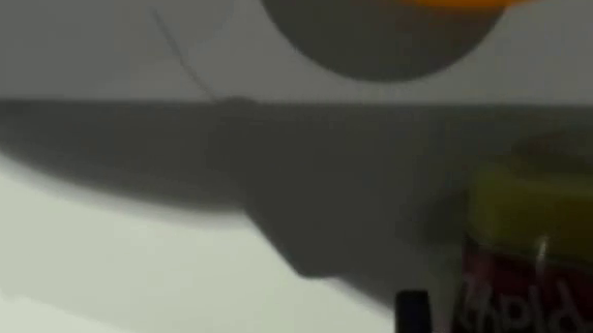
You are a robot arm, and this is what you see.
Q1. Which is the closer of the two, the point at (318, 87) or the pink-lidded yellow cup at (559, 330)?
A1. The pink-lidded yellow cup at (559, 330)

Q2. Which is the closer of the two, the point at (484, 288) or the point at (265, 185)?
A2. The point at (484, 288)

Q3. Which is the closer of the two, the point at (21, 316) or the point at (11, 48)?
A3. The point at (11, 48)

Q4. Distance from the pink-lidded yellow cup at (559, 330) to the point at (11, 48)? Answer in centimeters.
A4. 12 centimetres

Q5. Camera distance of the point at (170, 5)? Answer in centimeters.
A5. 15 centimetres

